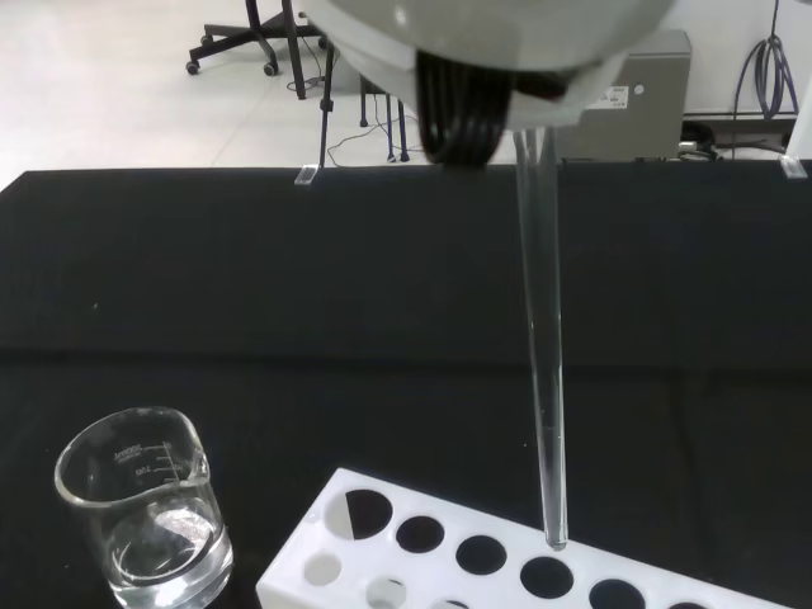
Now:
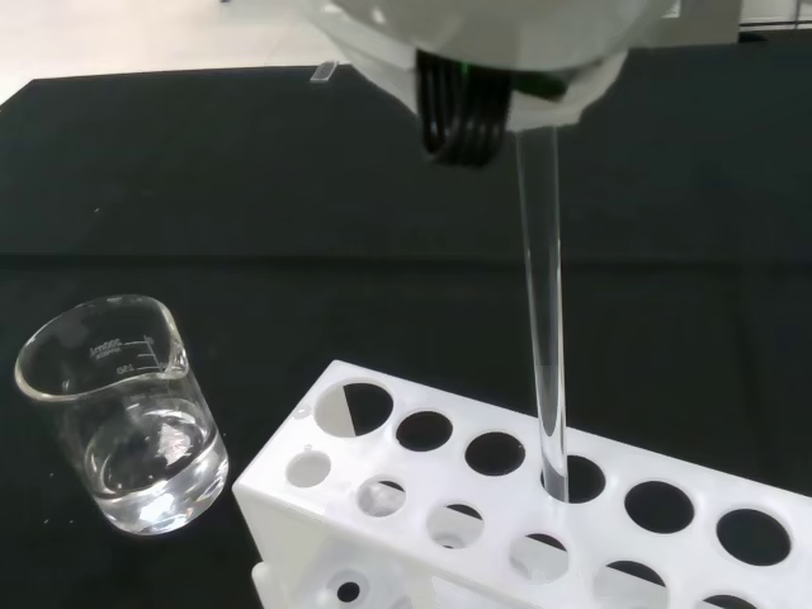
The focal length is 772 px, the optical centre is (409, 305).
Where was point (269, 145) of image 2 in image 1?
[257, 244]
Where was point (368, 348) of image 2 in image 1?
[356, 444]
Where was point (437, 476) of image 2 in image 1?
[433, 575]
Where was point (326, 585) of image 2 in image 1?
out of view
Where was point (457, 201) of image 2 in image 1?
[432, 303]
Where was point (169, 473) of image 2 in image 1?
[180, 564]
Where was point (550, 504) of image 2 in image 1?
[529, 599]
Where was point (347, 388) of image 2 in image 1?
[348, 495]
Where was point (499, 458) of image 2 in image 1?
[484, 559]
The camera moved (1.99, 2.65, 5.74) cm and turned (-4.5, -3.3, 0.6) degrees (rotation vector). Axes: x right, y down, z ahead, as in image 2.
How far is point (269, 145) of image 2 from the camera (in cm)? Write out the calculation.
Same point in image 1: (257, 244)
Lens distortion: small
Corrected for the turn = (257, 244) rotated by (4.5, 3.3, -0.6) degrees = (301, 185)
Shift in y = 185 - 145 = 40 px
Pixels from centre = 185 - 305 = -120 px
Depth = (focal length · move down - pixels from centre · move ahead) / shift = (772 · 2.65 - (-120) · 5.74) / 40 = (2045.8 - (-688.8)) / 40 = 2734.6 / 40 = 68.4 cm
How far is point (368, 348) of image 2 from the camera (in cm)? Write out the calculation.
Same point in image 1: (356, 444)
Lens distortion: small
Corrected for the turn = (356, 444) rotated by (4.5, 3.3, -0.6) degrees = (402, 382)
Shift in x = 402 - 368 = 34 px
Pixels from centre = 402 - 409 = -7 px
Depth = (focal length · move right - pixels from centre · move ahead) / shift = (772 · 1.99 - (-7) · 5.74) / 34 = (1536.28 - (-40.18)) / 34 = 1576.46 / 34 = 46.4 cm
